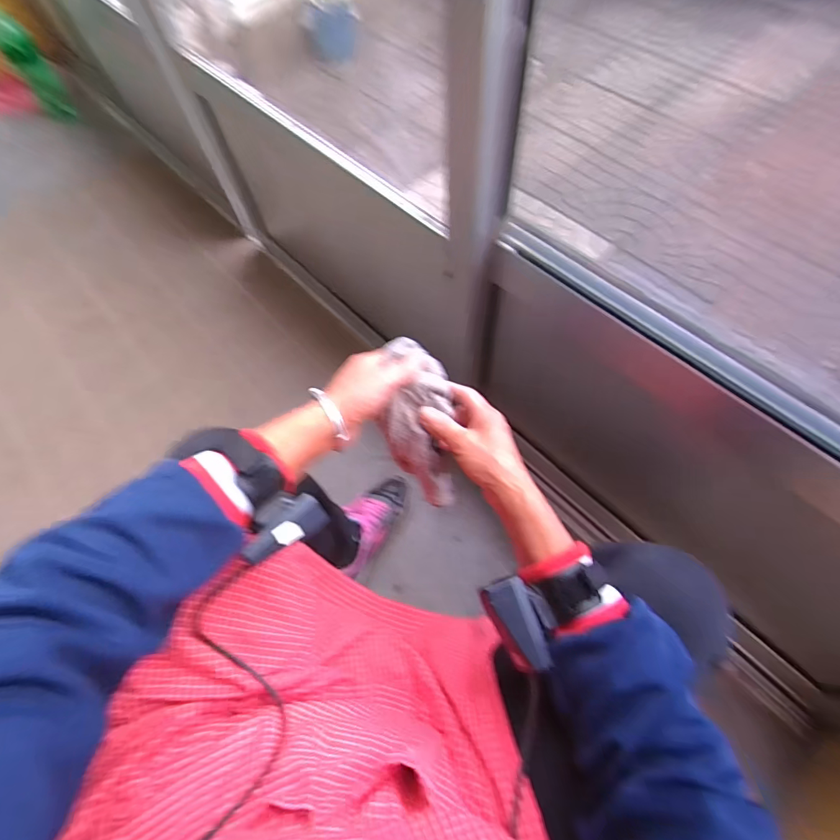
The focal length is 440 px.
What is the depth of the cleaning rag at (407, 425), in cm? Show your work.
Edges: (428, 352), (426, 499)
Physical size ≈ 15.2 cm
Size in pixels = √((428 - 426)² + (499 - 352)²) = 147 px
Distance from the camera = focal length · physical size / size in pixels = 440 · 15.2 / 147 = 45.5 cm
